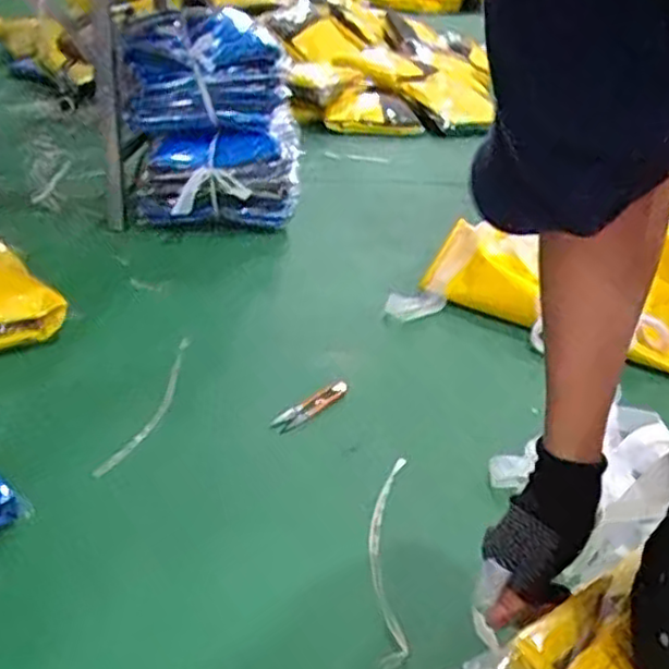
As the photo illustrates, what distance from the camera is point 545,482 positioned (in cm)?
51.3

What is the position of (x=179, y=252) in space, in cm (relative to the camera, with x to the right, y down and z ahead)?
(-25.9, -13.7, 126.4)

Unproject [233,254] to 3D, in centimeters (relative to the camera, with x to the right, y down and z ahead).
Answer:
(-17.4, -13.8, 130.8)

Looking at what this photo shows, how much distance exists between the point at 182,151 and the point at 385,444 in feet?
2.449

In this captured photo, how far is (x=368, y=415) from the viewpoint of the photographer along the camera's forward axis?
2.998 ft

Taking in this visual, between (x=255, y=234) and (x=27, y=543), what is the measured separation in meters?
0.780

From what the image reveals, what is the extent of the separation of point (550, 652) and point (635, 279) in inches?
8.93

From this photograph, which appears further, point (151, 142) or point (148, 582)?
point (151, 142)

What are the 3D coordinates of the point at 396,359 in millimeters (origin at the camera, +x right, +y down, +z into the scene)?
(84, 34, 1031)

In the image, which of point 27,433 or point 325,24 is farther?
point 325,24

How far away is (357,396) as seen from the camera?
37.19 inches

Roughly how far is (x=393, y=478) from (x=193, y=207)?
73.5 cm

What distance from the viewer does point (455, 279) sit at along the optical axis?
3.950 ft

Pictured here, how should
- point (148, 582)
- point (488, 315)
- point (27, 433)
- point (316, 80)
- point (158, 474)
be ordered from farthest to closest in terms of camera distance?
point (316, 80), point (488, 315), point (27, 433), point (158, 474), point (148, 582)

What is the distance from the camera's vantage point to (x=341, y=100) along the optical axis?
2331 millimetres

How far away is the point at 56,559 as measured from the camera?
698 mm

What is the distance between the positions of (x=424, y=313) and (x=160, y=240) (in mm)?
461

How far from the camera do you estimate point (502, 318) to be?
1.190 metres

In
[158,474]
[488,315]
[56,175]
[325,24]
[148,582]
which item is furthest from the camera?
[325,24]

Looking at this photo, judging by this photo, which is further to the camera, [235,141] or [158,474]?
[235,141]

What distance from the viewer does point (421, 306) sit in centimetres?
117.3

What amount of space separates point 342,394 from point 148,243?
478 mm

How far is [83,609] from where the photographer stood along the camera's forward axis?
0.666 metres
